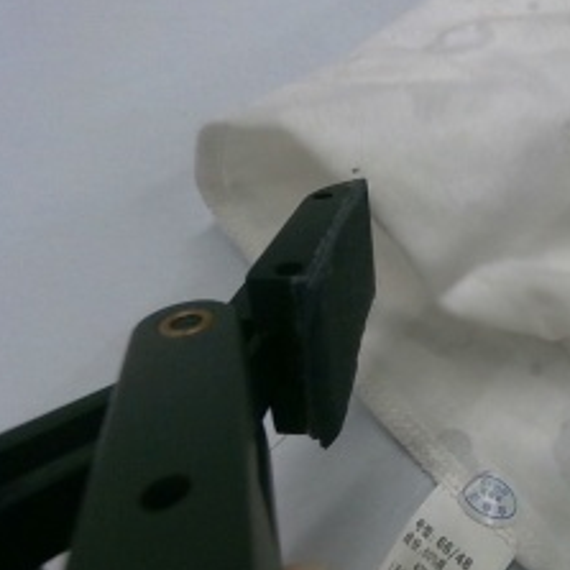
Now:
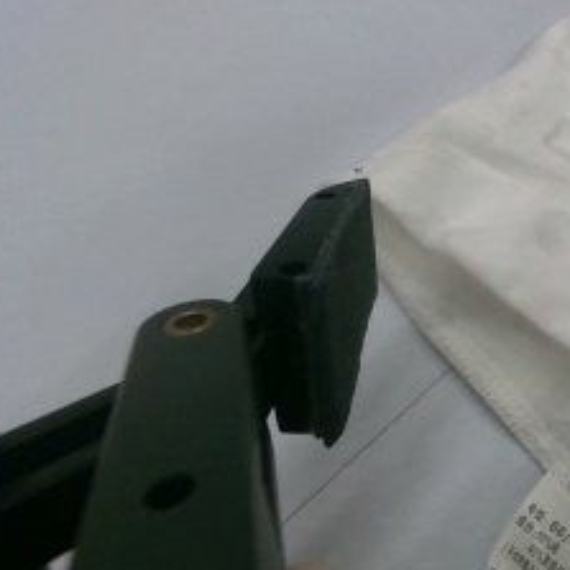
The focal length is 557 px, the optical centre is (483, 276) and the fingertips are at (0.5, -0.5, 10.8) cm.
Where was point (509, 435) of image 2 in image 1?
[400, 448]
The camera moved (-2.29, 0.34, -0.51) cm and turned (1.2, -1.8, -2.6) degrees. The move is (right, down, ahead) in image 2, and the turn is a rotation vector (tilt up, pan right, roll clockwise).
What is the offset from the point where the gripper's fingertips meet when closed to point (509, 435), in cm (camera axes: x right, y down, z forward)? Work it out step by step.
Match in image 1: (400, 448)
Lens distortion: small
Without the rotation = (400, 448) rotated by (-1.2, 1.8, 2.6) degrees = (409, 457)
Parallax in x = 409 − 509 = -100 px
Pixels from centre = 409 − 483 = -74 px
Depth = (focal length × move right − pixels from centre × move ahead) / parallax = (557 × (-2.29) − (-74) × (-0.51)) / (-100) = (-1275.53 − 37.74) / (-100) = -1313.27 / (-100) = 13.1 cm
Right of the camera = (x − centre x) × depth / focal length = (509 − 483) × 13.1 / 557 = 0.6 cm
Down from the camera = (y − centre y) × depth / focal length = (435 − 276) × 13.1 / 557 = 3.7 cm
From the fingertips = (right, down, depth) − fingertips = (0.6, 3.7, 13.1) − (0.5, -0.5, 10.8) = (0.1, 4.2, 2.3) cm
If I closed now, would that point be between the fingertips? no
